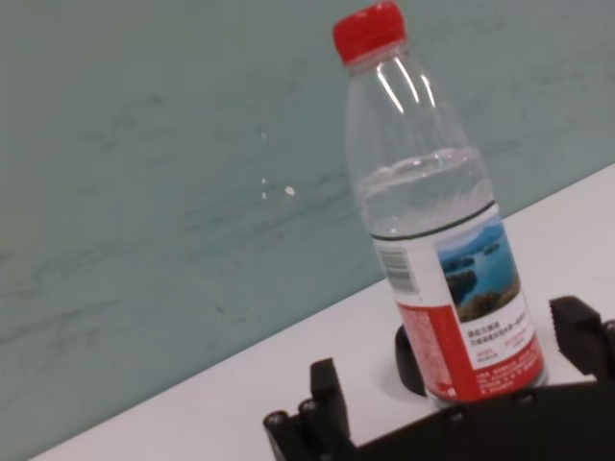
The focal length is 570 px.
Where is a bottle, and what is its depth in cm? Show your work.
Pixel: (421, 184)
Opposite edges: (365, 224), (490, 183)
Apparent size = √((490 - 365)² + (224 - 183)²) = 132 px
Real size ≈ 6.1 cm
Distance = focal length × real size / apparent size = 570 × 6.1 / 132 = 26.3 cm
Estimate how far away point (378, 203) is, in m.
0.271
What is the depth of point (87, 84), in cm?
47.7
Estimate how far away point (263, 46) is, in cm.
53.4
